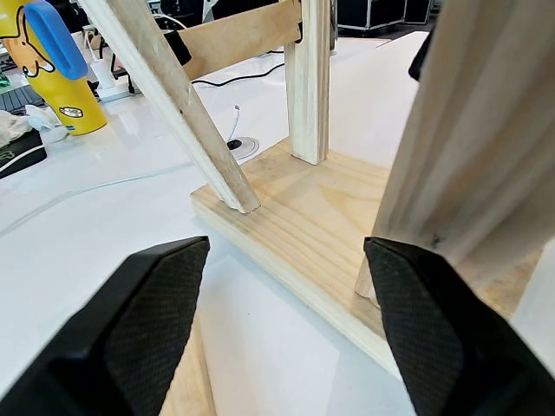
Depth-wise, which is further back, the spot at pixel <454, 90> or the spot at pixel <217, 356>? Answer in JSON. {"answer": "spot at pixel <217, 356>"}
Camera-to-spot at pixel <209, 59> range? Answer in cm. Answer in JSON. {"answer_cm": 16.0}
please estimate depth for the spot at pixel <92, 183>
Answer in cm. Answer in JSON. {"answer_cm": 33.4}
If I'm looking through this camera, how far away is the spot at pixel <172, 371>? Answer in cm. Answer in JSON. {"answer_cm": 7.2}
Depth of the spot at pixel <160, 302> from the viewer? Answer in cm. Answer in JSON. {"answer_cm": 6.7}
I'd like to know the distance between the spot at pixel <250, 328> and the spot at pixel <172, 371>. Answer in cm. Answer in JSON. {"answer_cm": 10.1}
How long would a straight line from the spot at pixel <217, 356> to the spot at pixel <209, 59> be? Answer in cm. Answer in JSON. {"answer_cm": 18.0}
